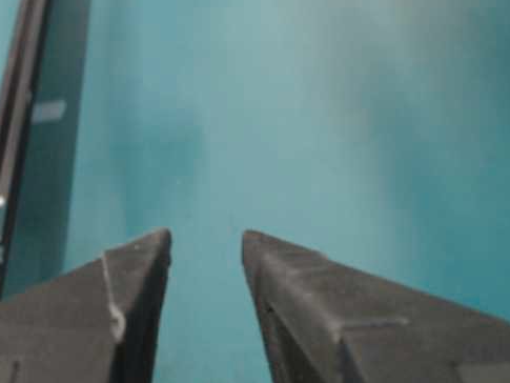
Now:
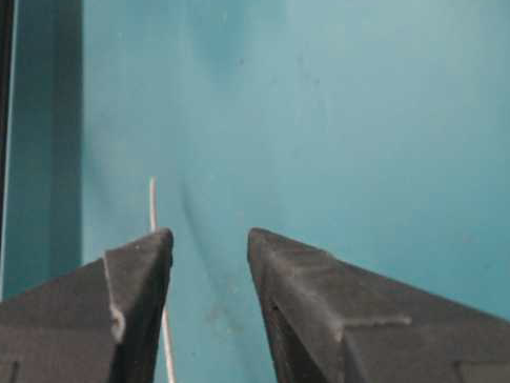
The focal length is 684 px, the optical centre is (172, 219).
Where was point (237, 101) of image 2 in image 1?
[182, 244]
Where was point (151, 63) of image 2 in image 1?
[121, 213]
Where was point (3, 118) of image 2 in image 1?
[8, 239]
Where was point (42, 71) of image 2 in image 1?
[38, 211]
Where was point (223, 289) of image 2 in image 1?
[161, 376]
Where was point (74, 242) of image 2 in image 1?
hidden
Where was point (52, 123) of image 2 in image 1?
[42, 249]
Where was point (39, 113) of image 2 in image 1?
[33, 241]
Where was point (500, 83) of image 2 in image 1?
[370, 246]
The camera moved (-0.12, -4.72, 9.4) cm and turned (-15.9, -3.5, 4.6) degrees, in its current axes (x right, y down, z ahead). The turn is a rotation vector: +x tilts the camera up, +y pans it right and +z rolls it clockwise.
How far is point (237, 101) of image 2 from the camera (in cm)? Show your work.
Same point in image 1: (182, 244)
Lens distortion: small
Corrected for the turn = (182, 244) rotated by (15.9, 3.5, -4.6) degrees = (219, 48)
Disparity in y = 48 − 101 = -53 px
Pixels from centre = 48 − 219 = -171 px
Depth = (focal length × move down − pixels from centre × move ahead) ÷ disparity = (684 × (-4.72) − (-171) × 9.4) ÷ (-53) = (-3228.48 − (-1607.4)) ÷ (-53) = -1621.08 ÷ (-53) = 30.6 cm
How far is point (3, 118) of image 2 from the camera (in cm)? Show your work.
Same point in image 1: (8, 239)
Lens distortion: small
Corrected for the turn = (8, 239) rotated by (15.9, 3.5, -4.6) degrees = (42, 59)
Disparity in y = 59 − 118 = -59 px
Pixels from centre = 59 − 219 = -160 px
Depth = (focal length × move down − pixels from centre × move ahead) ÷ disparity = (684 × (-4.72) − (-160) × 9.4) ÷ (-59) = (-3228.48 − (-1504)) ÷ (-59) = -1724.48 ÷ (-59) = 29.2 cm
